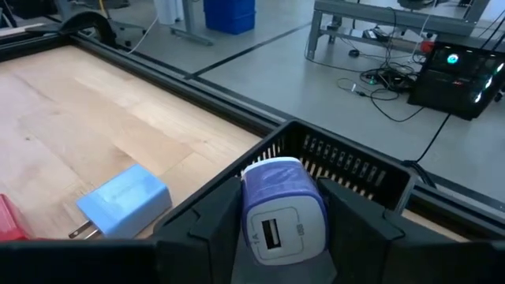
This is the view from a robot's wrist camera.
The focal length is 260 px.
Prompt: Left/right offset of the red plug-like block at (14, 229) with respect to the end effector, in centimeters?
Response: 17.8 left

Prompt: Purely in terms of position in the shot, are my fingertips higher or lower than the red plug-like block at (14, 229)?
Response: higher

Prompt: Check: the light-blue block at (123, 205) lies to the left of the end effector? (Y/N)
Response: Y

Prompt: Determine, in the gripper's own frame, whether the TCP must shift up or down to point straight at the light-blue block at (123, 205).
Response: down

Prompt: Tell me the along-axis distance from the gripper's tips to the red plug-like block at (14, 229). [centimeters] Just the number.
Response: 4.8

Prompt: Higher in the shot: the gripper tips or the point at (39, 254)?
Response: the gripper tips

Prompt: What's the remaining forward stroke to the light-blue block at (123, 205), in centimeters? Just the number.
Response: 7.0

